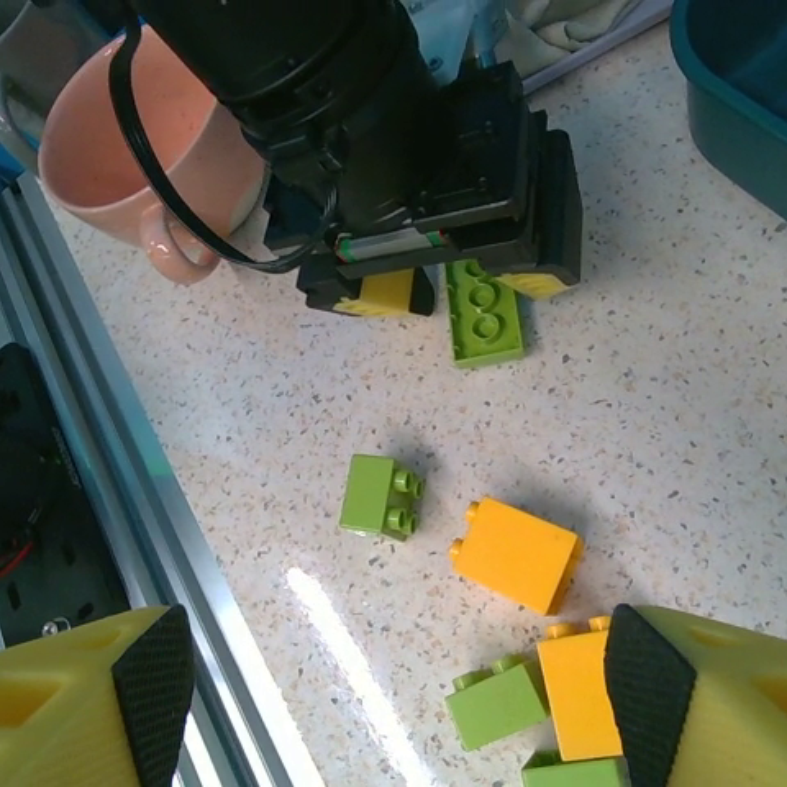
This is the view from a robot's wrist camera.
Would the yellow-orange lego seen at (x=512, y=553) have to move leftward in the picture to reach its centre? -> Yes.
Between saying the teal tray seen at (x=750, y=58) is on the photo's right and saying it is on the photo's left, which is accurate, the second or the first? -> The first.
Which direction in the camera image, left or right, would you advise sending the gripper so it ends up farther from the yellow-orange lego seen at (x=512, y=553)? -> Left.
